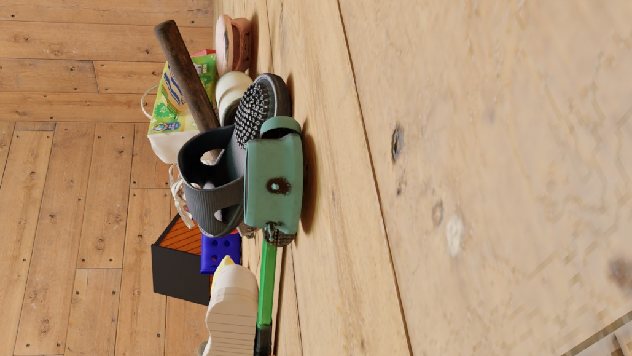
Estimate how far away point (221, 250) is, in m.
1.145
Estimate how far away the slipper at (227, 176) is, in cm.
65.7
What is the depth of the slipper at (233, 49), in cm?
97.8
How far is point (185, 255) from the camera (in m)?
1.275
